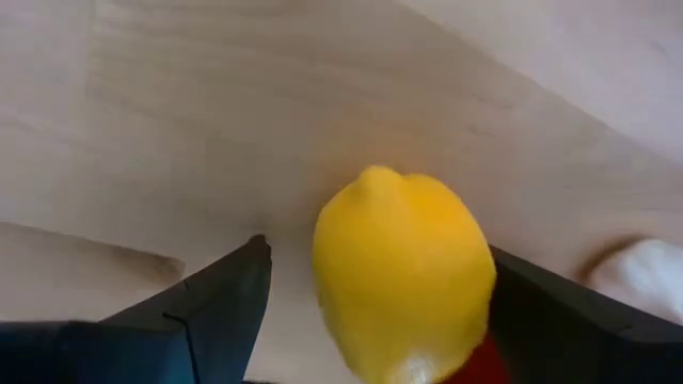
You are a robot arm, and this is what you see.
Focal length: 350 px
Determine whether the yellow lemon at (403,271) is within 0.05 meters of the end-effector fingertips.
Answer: Yes
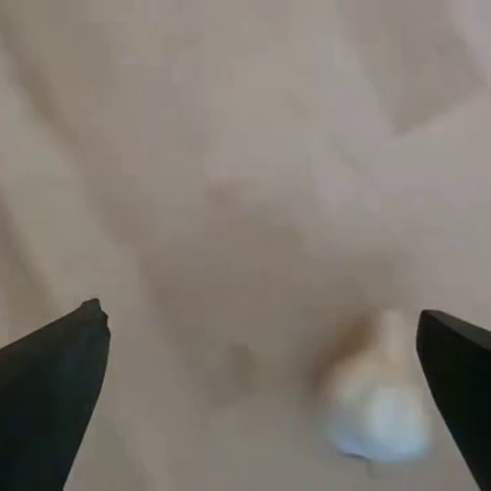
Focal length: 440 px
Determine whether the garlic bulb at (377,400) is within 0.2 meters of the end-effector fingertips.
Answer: Yes
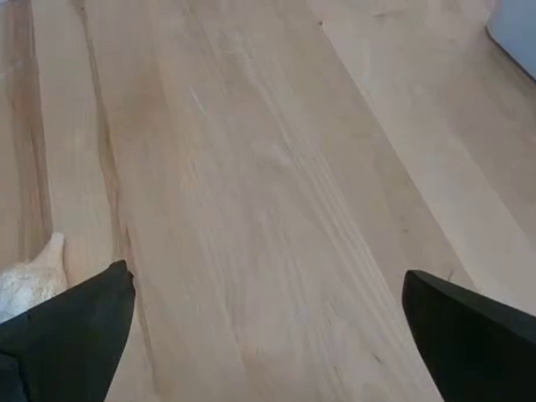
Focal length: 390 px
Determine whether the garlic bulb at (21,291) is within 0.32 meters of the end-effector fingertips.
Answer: Yes
